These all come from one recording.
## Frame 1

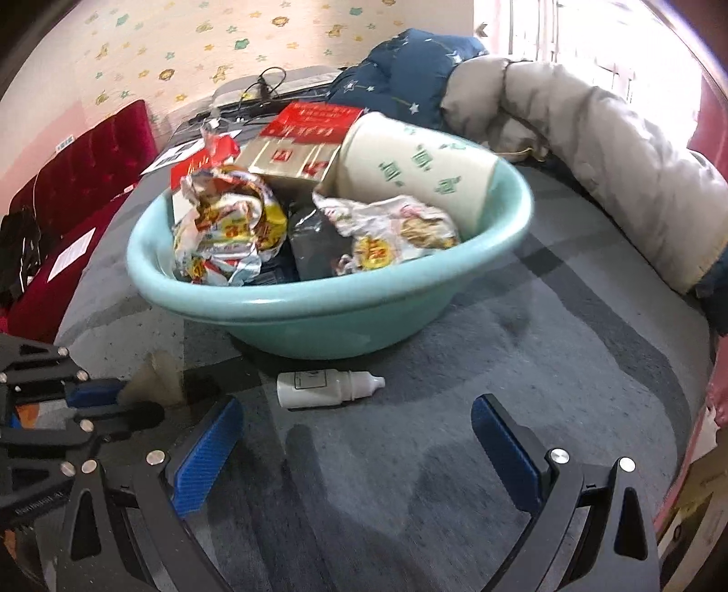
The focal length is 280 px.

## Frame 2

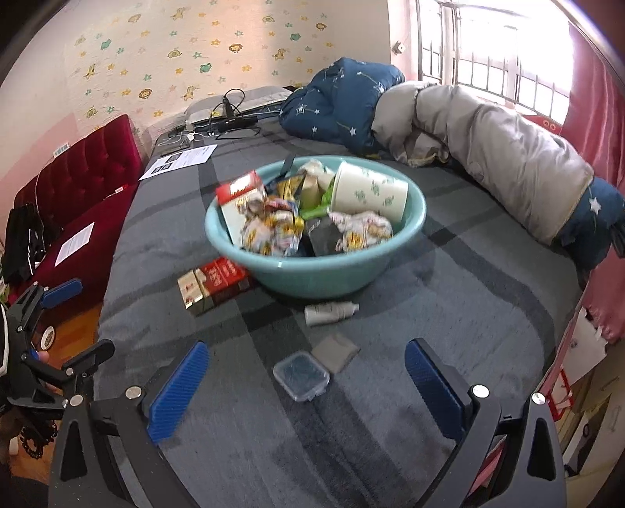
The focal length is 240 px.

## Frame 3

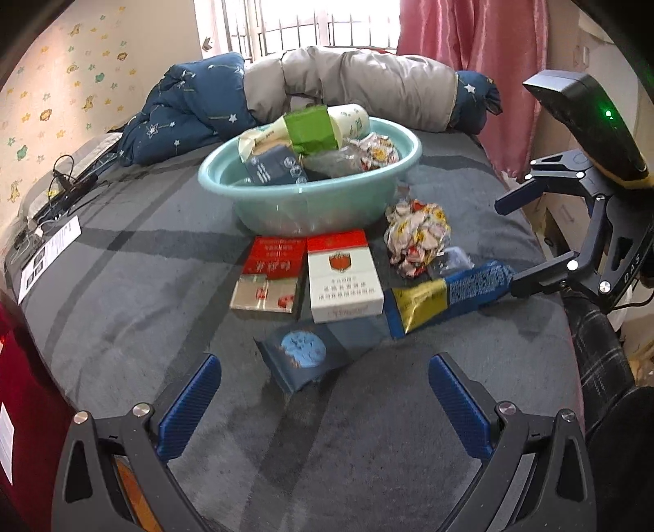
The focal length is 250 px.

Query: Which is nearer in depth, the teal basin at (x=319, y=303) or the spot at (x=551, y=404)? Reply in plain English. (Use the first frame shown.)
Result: Between the teal basin at (x=319, y=303) and the spot at (x=551, y=404), the one more in the foreground is the teal basin at (x=319, y=303).
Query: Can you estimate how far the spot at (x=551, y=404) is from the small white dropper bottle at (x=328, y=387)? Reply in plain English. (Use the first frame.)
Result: Between the small white dropper bottle at (x=328, y=387) and the spot at (x=551, y=404), the distance is 0.142 meters.
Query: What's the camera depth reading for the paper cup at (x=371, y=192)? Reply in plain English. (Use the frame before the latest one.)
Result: From where the picture was taken, the paper cup at (x=371, y=192) is about 0.261 meters away.
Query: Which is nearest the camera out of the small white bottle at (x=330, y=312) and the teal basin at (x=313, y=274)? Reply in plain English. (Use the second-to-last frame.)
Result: Between the teal basin at (x=313, y=274) and the small white bottle at (x=330, y=312), the nearer to the camera turns out to be the teal basin.
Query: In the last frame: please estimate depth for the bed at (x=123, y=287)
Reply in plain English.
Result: The distance from the camera to the bed at (x=123, y=287) is 0.266 meters.
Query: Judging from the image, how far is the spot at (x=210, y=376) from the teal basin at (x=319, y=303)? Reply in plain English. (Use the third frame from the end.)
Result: Taking depth into account, the spot at (x=210, y=376) and the teal basin at (x=319, y=303) are 0.110 meters apart.
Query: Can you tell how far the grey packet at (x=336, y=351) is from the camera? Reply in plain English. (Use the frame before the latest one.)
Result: From the lens, the grey packet at (x=336, y=351) is about 0.230 meters away.
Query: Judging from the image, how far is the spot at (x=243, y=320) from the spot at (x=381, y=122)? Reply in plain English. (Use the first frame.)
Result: Straight-line distance, the spot at (x=243, y=320) to the spot at (x=381, y=122): 0.152 meters.
